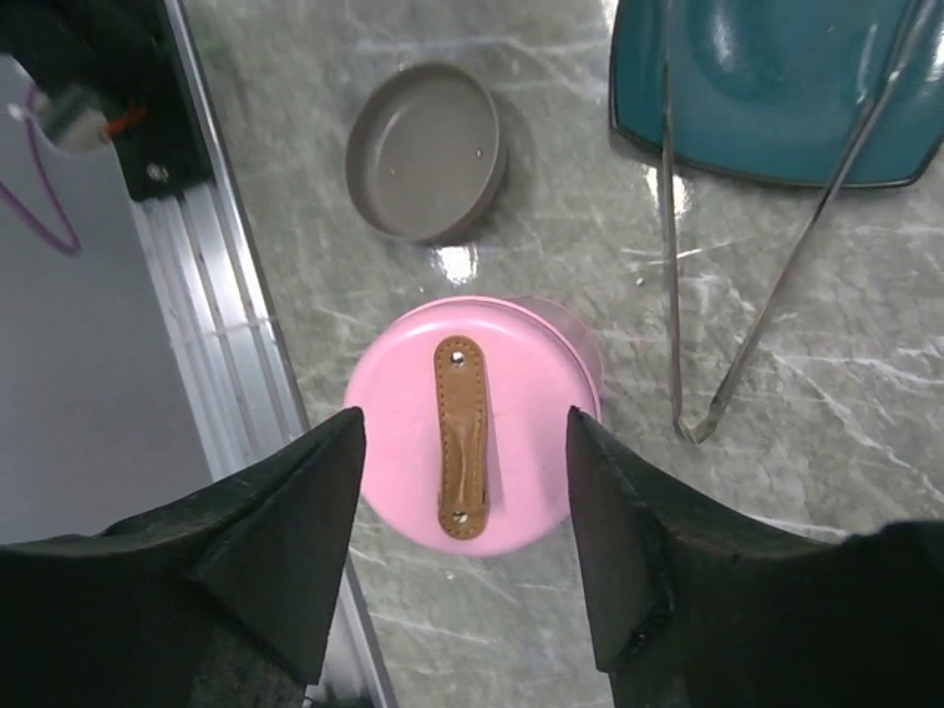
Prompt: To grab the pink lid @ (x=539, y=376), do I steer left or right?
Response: Right

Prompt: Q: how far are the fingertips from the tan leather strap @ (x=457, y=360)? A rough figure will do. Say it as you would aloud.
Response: Three inches

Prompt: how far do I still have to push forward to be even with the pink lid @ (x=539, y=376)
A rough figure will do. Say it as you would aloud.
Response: Two inches

